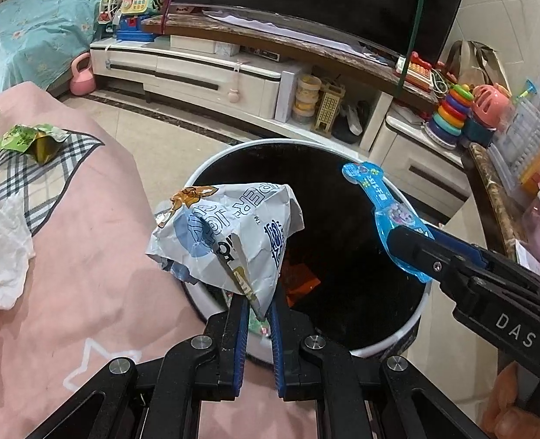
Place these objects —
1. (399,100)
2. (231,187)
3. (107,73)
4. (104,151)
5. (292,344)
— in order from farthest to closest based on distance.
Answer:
(107,73)
(399,100)
(104,151)
(231,187)
(292,344)

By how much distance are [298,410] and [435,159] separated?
945 millimetres

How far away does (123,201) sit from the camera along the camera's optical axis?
0.206 metres

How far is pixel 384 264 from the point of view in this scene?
23.6 cm

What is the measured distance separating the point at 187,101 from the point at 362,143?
2.556ft

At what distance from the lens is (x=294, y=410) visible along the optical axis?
136 mm

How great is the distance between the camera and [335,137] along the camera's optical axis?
1.022m

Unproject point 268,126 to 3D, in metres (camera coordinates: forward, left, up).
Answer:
(1.033, 0.004, 0.374)

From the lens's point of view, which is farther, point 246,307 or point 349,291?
point 349,291

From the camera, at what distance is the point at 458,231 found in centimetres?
61.0

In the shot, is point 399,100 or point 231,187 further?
point 399,100

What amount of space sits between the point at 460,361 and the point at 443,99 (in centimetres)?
81.8

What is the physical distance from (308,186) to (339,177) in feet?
0.117

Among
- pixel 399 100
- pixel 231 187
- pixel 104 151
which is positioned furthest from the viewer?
pixel 399 100

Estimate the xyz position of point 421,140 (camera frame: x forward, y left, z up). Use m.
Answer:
(0.796, -0.527, 0.275)

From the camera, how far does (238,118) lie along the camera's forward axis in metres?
1.089

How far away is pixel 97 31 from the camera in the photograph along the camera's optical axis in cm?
101.9

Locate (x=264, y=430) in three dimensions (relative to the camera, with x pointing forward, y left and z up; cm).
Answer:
(12.3, 0.1, -12.6)

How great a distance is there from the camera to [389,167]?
923 millimetres

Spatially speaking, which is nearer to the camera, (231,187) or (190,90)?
(231,187)

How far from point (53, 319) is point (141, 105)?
4.340ft

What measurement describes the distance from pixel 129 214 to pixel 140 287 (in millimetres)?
68

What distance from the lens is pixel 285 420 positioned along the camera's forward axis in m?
0.130
